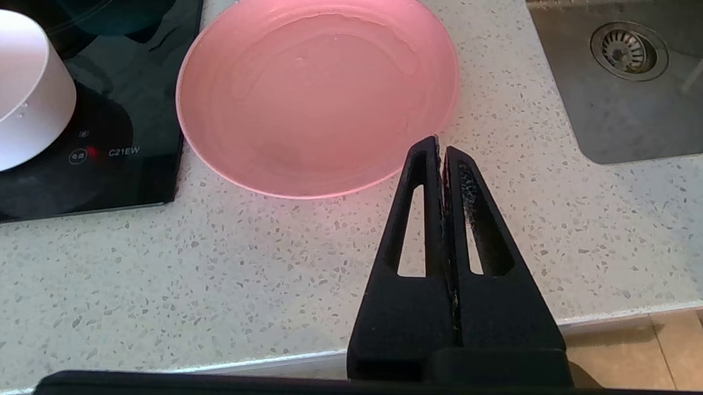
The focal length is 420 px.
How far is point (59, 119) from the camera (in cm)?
30.1
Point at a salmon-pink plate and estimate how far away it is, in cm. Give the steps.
Position in the image: (315, 83)
Edge pixels: (177, 87), (458, 87)
Apparent size = 458 - 177 = 281 px
Actual size: about 20.3 cm
Distance from the camera = focal length * actual size / apparent size = 420 * 20.3 / 281 = 30.3 cm
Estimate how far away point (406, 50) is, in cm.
33.8
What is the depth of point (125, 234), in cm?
28.0
